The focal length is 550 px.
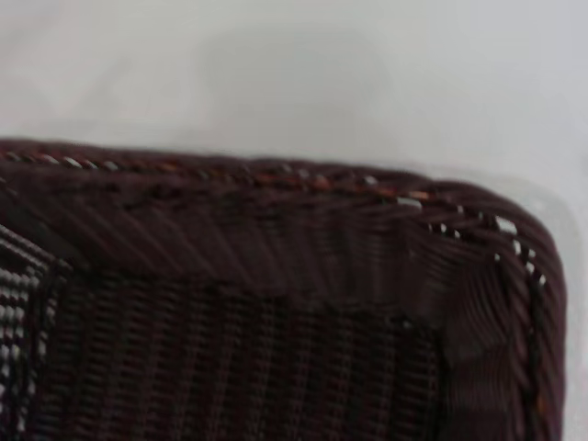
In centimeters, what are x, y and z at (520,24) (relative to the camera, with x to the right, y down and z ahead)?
(12.2, -11.0, 31.2)

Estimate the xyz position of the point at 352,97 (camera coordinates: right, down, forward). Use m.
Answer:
(0.031, -0.073, 0.327)

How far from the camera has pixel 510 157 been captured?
0.980 feet

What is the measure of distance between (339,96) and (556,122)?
0.389 feet

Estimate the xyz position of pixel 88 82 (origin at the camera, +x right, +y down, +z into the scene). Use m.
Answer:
(-0.145, -0.096, 0.384)

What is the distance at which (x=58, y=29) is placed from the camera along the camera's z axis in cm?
40.2

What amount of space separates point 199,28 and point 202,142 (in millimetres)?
80

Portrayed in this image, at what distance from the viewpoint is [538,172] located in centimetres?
29.5

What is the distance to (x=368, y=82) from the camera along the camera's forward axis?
327mm

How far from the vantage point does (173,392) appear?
319mm

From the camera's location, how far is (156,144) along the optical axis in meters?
0.36

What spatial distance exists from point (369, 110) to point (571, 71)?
0.11 metres

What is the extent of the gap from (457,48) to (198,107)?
0.16m

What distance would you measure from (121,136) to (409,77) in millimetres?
187

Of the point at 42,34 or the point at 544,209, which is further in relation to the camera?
the point at 42,34

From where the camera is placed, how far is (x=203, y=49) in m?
0.36

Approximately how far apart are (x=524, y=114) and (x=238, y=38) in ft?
0.59

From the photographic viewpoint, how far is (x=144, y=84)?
370 mm

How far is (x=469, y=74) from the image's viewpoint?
0.31 metres
